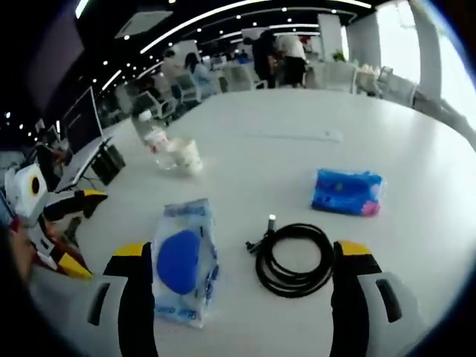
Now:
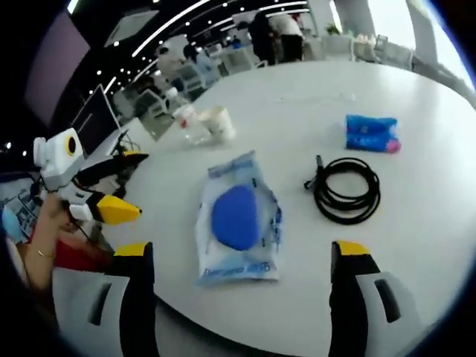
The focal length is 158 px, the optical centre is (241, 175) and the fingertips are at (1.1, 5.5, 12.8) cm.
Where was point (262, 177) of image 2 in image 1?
[210, 228]
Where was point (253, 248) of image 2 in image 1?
[187, 295]
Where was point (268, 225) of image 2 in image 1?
[204, 279]
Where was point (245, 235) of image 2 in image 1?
[183, 281]
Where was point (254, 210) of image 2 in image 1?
[196, 260]
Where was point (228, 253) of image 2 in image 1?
[166, 292]
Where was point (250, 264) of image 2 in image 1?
[181, 308]
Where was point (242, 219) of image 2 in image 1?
[183, 265]
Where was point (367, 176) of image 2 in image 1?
[322, 249]
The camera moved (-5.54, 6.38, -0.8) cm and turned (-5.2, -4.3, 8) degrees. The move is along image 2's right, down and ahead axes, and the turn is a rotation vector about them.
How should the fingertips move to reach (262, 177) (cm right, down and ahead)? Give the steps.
Same point in image 1: (210, 228)
Lens distortion: too large to triangulate
Depth ≈ 25.3 cm
Right of the camera = (x - centre x) × depth / focal length = (262 - 241) × 25.3 / 158 = 3.4 cm
Down from the camera = (y - centre y) × depth / focal length = (177 - 175) × 25.3 / 158 = 0.3 cm
From the fingertips = (right, down, depth) - fingertips = (3.4, 0.3, 25.3) - (1.1, 5.5, 12.8) = (2.3, -5.2, 12.5) cm
Between the fingers? no
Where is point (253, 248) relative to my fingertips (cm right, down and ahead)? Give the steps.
Same point in image 1: (187, 295)
Lens distortion: too large to triangulate
Depth ≈ 19.0 cm
Right of the camera ≈ 1.7 cm
Down from the camera ≈ 9.5 cm
From the fingertips = (right, down, depth) - fingertips = (1.7, 9.5, 19.0) - (1.1, 5.5, 12.8) = (0.6, 4.0, 6.2) cm
Between the fingers? no
